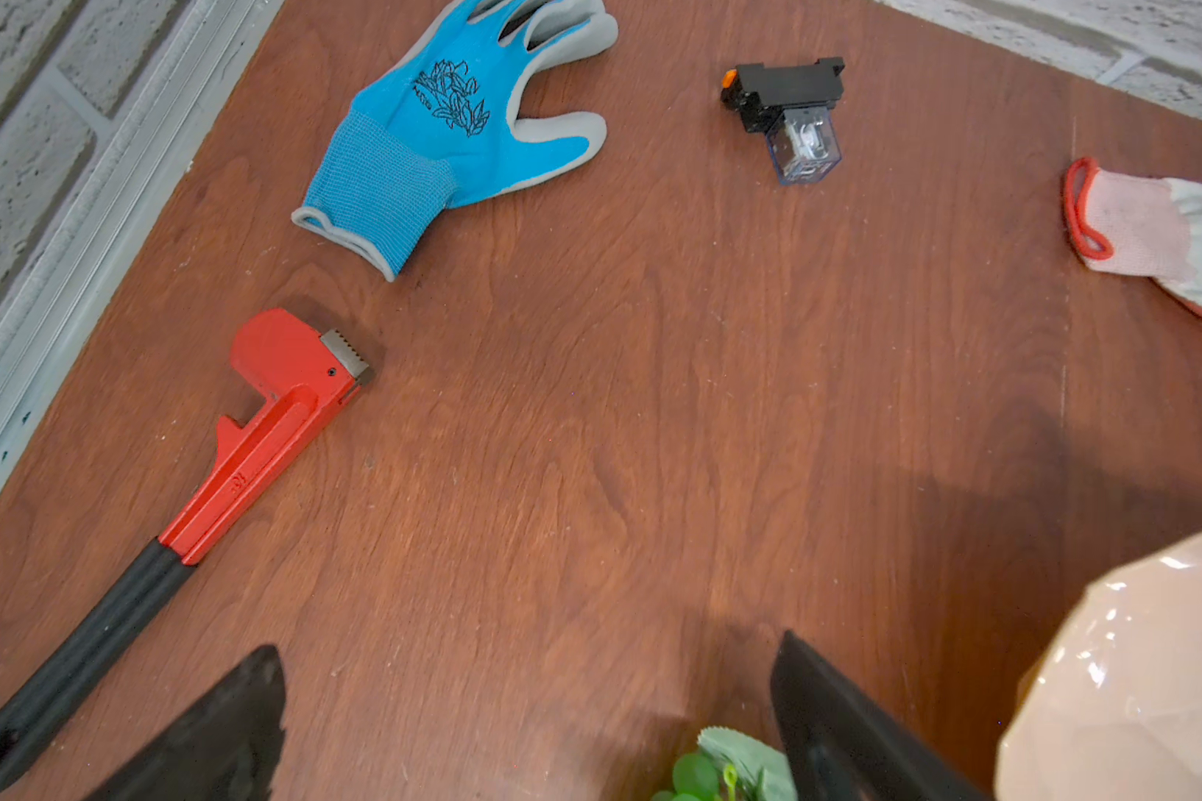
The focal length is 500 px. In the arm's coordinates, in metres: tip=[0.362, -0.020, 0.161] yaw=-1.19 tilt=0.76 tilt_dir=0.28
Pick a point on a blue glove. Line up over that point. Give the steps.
Blue glove: at (433, 146)
Going straight down, the gripper lands at: (504, 582)
Error right in the picture ≈ -0.044 m
Error up in the picture ≈ 0.221 m
Picture right, in the arm's axes = (cos(yaw), sin(yaw)) = (cos(-1.19), sin(-1.19)) = (0.372, -0.928)
Picture up, in the arm's axes = (-sin(yaw), cos(yaw)) = (0.928, 0.372)
Move = error right × picture right + error up × picture up = -0.044 × (0.372, -0.928) + 0.221 × (0.928, 0.372) = (0.189, 0.123) m
Target = tip + move = (0.362, -0.020) + (0.189, 0.123) = (0.551, 0.103) m
Length of the move = √(0.189² + 0.123²) = 0.225 m
Lined up before the move (within 0.02 m)? 0.225 ≥ 0.02, so no
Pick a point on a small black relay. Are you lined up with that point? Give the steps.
Small black relay: at (781, 99)
Going straight down, the gripper lands at: (504, 582)
Error right in the picture ≈ 0.166 m
Error up in the picture ≈ 0.259 m
Picture right, in the arm's axes = (cos(yaw), sin(yaw)) = (cos(-1.19), sin(-1.19)) = (0.372, -0.928)
Picture up, in the arm's axes = (-sin(yaw), cos(yaw)) = (0.928, 0.372)
Move = error right × picture right + error up × picture up = 0.166 × (0.372, -0.928) + 0.259 × (0.928, 0.372) = (0.302, -0.058) m
Target = tip + move = (0.362, -0.020) + (0.302, -0.058) = (0.664, -0.078) m
Length of the move = √(0.302² + (-0.058)²) = 0.308 m
Lined up (within 0.02 m)? 0.308 ≥ 0.02, so no
